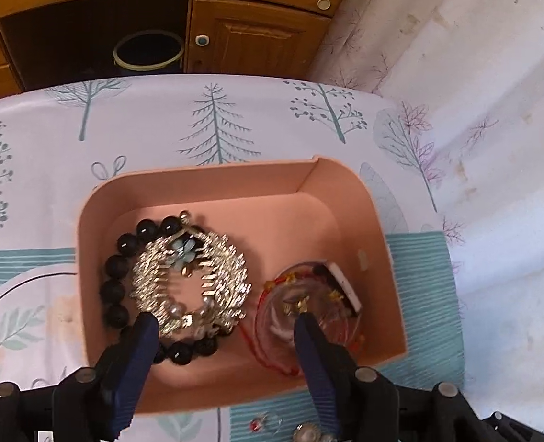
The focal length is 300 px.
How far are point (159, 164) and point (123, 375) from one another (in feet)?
0.54

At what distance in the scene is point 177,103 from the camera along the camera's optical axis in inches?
8.93

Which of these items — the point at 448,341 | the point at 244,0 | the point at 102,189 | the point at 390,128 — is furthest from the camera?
the point at 244,0

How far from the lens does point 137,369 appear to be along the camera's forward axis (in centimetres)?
7.8

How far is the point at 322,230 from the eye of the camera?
219mm

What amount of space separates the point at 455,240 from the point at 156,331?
0.49 metres

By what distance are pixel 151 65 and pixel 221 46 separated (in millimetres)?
276

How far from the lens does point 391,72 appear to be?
44.3 centimetres

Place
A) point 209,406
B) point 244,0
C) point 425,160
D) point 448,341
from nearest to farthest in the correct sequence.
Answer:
point 209,406 < point 448,341 < point 425,160 < point 244,0

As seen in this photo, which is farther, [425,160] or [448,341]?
[425,160]

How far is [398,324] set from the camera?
0.16 metres

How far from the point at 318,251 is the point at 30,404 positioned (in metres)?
0.19

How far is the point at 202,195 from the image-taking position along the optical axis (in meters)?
0.19

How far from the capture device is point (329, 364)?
0.08m

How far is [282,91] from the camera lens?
0.27 m

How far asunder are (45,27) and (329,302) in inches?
37.69

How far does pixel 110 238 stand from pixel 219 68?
69.4cm

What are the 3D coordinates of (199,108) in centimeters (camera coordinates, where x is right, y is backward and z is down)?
(-5.8, -23.0, -9.5)

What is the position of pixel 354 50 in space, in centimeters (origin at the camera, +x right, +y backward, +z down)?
(19.4, -56.0, -37.6)

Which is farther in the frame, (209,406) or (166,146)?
(166,146)

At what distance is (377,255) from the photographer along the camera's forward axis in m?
0.18

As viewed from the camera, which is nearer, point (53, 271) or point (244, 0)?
point (53, 271)

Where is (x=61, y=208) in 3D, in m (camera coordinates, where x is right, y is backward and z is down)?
(-0.147, -0.169, -0.011)
